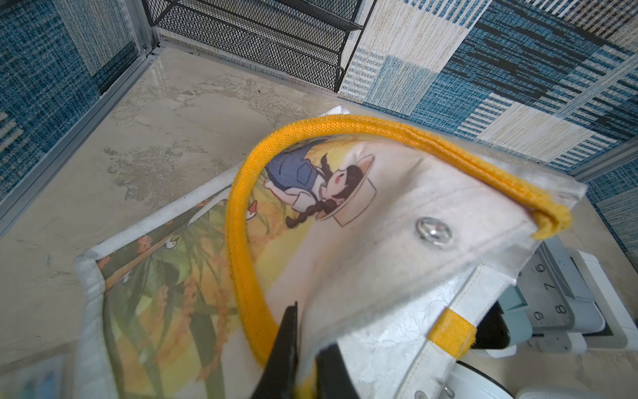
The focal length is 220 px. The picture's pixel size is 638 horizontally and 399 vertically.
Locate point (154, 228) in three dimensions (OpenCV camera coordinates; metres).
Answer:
(-0.192, 0.041, 0.278)

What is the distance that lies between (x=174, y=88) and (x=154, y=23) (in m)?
0.096

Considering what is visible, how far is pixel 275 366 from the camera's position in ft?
0.206

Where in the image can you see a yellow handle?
[241,241]

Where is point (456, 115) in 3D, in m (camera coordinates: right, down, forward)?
(0.387, -0.191, 0.583)

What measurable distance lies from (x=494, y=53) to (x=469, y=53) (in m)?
0.050

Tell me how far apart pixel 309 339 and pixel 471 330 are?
0.566ft

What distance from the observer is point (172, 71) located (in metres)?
0.445

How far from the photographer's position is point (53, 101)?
34.4cm

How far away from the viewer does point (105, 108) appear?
1.220 ft

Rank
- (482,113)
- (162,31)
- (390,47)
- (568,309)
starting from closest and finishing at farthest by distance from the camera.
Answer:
1. (568,309)
2. (162,31)
3. (390,47)
4. (482,113)

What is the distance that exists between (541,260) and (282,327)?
42.1 centimetres

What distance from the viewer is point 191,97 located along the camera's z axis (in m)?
0.422

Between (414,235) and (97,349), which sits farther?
(97,349)

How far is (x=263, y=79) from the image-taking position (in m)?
0.503

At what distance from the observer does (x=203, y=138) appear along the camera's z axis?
38.0 centimetres

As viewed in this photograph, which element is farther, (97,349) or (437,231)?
(97,349)

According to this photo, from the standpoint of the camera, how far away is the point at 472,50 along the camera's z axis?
461 mm
